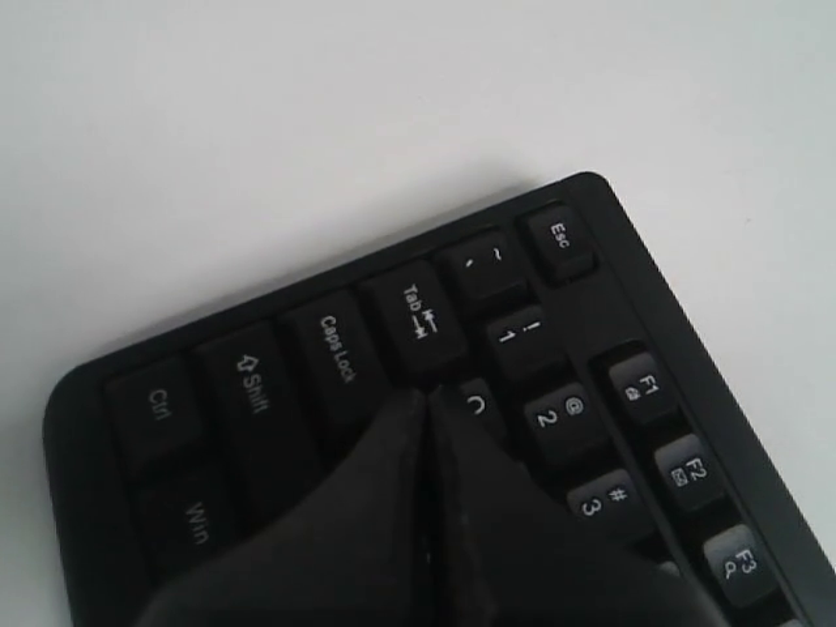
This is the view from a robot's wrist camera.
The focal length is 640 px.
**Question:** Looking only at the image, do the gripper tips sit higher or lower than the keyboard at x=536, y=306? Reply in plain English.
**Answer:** In the image, the gripper tips appear lower than the keyboard at x=536, y=306.

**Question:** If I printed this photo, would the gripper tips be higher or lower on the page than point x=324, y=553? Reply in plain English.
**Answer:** In the photo, the gripper tips appear higher than point x=324, y=553.

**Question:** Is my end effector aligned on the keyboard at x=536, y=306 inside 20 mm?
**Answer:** no

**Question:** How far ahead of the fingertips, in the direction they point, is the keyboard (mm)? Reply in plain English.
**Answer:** Close to 31 mm.

